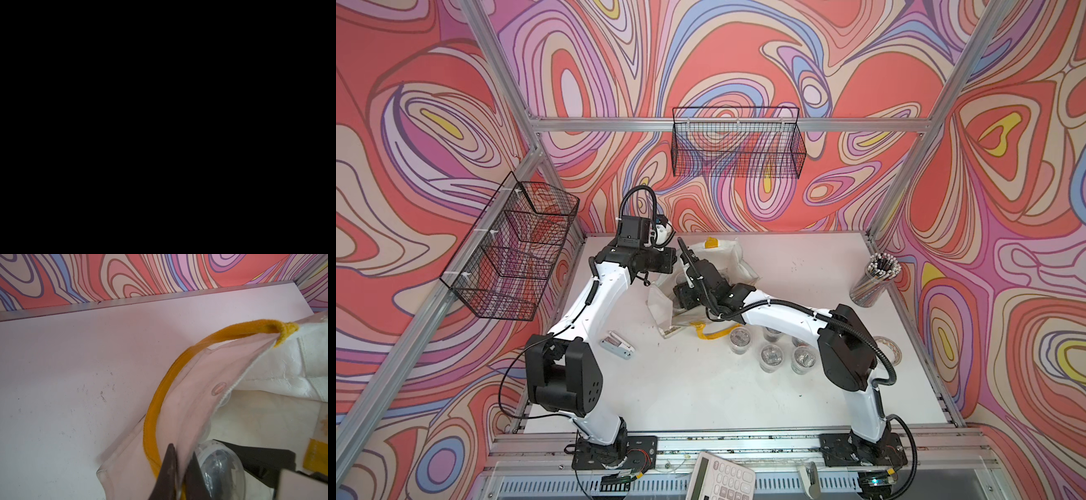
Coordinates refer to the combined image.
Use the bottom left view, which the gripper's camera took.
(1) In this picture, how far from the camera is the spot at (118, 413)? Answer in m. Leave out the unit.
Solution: 0.300
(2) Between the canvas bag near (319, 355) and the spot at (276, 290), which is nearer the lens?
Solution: canvas bag near (319, 355)
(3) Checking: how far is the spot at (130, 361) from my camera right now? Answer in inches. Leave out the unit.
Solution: 13.3
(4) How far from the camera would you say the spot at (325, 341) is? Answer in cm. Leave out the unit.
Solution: 13.6
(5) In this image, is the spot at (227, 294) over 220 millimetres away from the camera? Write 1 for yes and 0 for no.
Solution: 1
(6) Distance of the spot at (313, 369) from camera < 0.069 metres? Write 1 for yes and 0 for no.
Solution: 0
